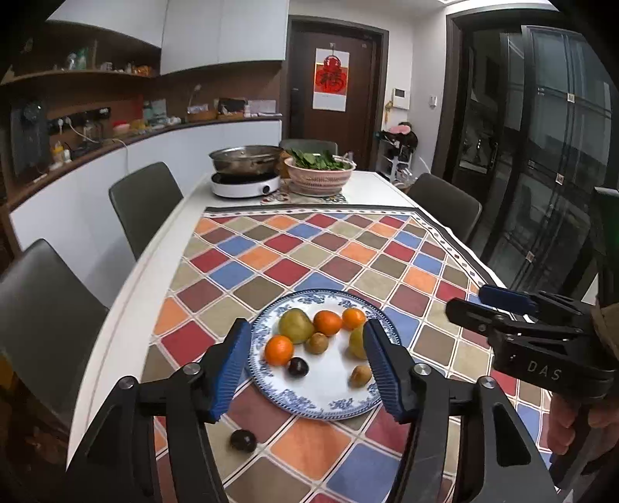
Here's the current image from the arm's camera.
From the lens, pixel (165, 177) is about 807 mm away.
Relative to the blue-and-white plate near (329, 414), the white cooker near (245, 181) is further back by 485 mm.
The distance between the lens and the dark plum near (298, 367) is 272 mm.
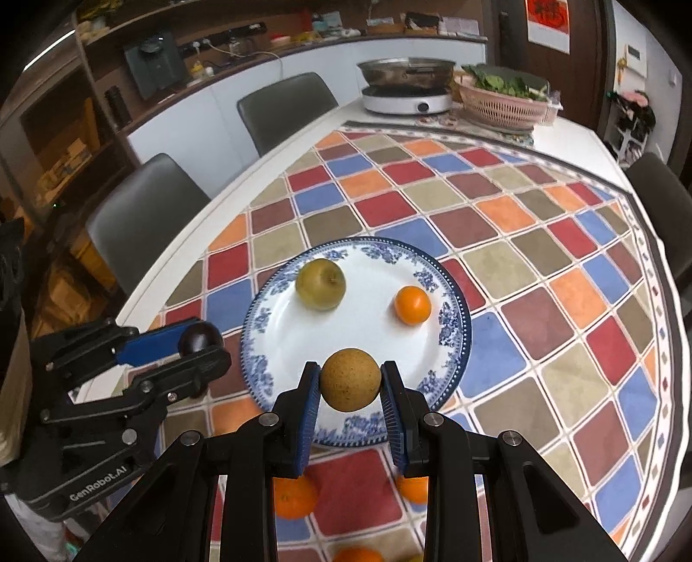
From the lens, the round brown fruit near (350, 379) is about 105 mm away.
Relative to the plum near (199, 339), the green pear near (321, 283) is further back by 110 mm.
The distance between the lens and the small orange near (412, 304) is 225 mm.
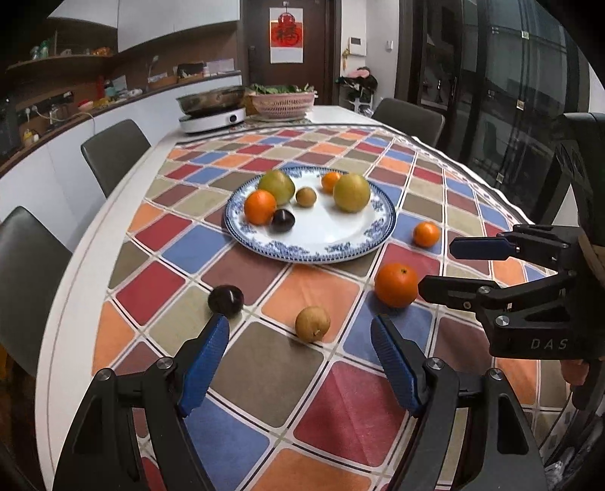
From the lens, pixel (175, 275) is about 221 mm away.
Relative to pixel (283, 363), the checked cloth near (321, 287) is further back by 53 mm.
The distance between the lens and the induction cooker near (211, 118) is 612 mm.
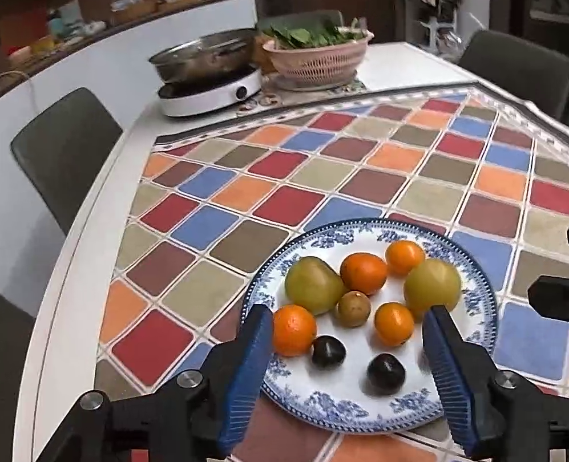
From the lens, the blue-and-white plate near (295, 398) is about 234 mm away.
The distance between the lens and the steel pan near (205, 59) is 644 mm.
